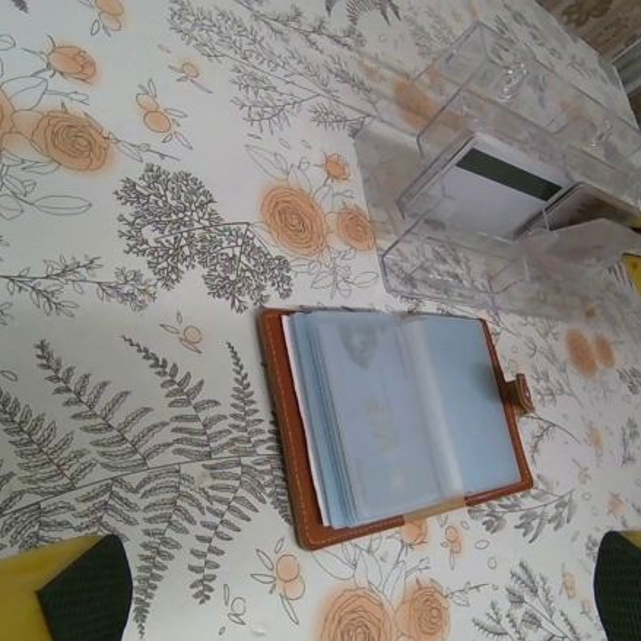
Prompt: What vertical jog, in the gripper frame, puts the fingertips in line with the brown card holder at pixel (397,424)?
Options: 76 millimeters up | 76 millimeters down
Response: 76 millimeters down

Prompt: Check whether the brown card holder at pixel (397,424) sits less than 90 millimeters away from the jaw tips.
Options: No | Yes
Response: No

